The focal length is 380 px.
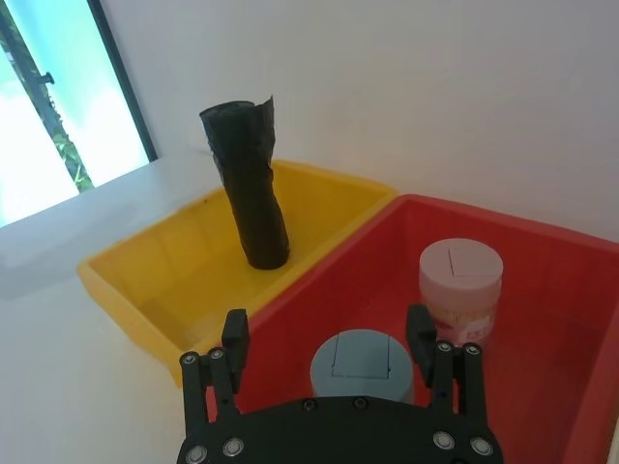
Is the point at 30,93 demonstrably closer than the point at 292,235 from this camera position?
No

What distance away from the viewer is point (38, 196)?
2.024 meters

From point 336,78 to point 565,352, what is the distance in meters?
0.343

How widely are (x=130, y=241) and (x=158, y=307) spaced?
7.0 centimetres

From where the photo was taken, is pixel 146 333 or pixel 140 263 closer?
pixel 146 333

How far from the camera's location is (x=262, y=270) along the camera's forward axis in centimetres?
39.1

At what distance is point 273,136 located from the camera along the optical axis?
0.338 meters

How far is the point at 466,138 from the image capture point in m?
0.366

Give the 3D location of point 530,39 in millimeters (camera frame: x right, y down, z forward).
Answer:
(172, -150, 294)

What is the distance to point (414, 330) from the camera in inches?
6.35

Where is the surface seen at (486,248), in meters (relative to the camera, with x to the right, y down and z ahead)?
(0.114, 0.011, 0.246)

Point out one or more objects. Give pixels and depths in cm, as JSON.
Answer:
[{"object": "grey-lidded jar", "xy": [359, 365], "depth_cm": 18.6}]

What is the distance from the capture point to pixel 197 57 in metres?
0.588

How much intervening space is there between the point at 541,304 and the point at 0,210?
93.01 inches

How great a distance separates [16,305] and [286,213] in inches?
12.13

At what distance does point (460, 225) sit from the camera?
0.312 m

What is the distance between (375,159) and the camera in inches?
17.82

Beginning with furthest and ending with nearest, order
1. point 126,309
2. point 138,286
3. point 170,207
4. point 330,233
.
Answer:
point 170,207 → point 330,233 → point 138,286 → point 126,309
